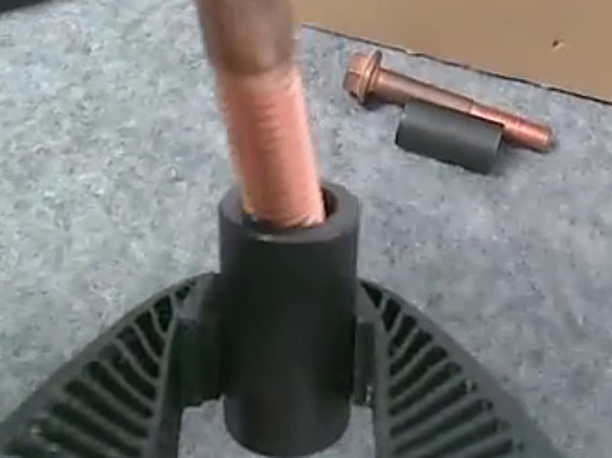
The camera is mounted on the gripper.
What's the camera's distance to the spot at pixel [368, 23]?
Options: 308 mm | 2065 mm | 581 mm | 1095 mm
308 mm
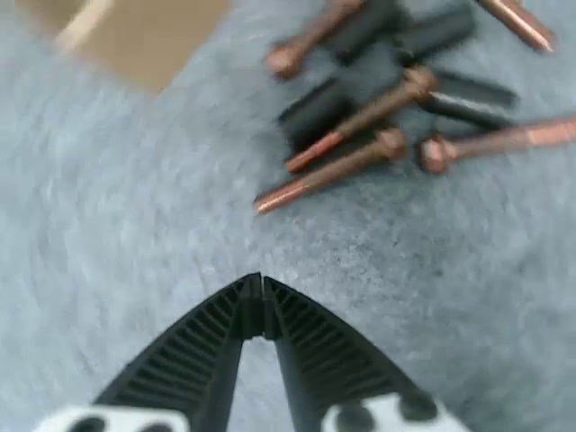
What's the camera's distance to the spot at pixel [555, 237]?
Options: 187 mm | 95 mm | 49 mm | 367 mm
187 mm
